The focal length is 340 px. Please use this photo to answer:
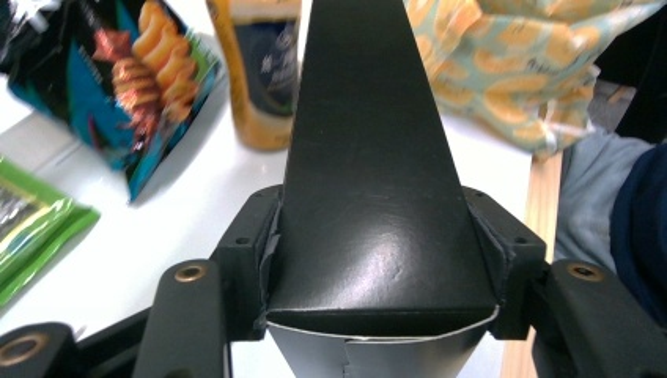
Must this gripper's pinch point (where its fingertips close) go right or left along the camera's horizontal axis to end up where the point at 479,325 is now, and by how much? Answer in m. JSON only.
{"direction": "right", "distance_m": 0.020}

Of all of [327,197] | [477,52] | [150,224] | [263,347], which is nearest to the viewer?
[327,197]

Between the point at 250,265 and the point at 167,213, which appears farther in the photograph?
the point at 167,213

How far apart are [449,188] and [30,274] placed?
25.6 cm

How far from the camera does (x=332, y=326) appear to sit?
0.232 ft

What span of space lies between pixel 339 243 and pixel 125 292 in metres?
0.196

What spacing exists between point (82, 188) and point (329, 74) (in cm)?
23.0

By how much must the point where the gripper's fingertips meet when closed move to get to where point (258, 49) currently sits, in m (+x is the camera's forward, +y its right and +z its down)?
(0.100, -0.057, -0.095)

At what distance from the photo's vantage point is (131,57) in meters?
0.222

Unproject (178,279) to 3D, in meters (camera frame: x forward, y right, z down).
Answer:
(0.065, -0.030, 0.017)

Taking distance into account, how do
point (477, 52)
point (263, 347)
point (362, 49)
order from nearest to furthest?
point (362, 49), point (263, 347), point (477, 52)

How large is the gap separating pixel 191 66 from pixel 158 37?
0.032 meters

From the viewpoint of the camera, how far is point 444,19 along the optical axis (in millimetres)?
279

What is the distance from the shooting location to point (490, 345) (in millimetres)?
214

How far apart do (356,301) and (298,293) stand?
12mm

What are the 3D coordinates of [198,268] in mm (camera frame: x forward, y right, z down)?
(68, -27, 16)

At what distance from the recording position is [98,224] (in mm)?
240

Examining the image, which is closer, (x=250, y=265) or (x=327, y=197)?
(x=250, y=265)

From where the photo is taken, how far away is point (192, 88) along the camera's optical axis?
27.1 centimetres

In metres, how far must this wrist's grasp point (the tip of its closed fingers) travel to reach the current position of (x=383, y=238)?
0.033

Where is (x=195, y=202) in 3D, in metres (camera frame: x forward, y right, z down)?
(0.258, -0.104, 0.010)

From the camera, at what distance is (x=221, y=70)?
31.7 centimetres

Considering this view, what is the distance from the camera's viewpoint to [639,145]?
0.436 meters

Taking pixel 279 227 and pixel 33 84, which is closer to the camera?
pixel 279 227

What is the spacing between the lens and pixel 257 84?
23.6 centimetres

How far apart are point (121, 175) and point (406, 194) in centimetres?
25.6

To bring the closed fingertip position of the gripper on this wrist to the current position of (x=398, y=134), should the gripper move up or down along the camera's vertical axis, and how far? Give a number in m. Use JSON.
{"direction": "up", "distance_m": 0.024}
